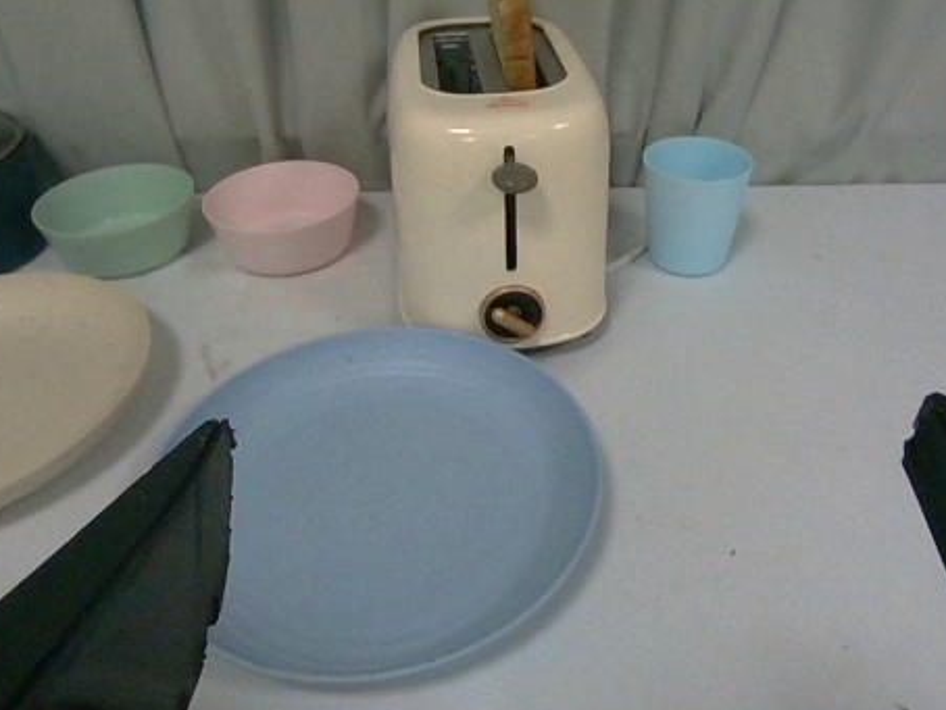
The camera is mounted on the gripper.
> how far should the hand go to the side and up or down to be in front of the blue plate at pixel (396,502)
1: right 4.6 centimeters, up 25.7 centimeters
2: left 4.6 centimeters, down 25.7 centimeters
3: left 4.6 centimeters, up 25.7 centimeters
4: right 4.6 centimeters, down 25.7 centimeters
2
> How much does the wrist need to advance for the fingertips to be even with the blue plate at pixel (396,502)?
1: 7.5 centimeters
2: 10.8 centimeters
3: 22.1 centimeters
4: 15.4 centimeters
3
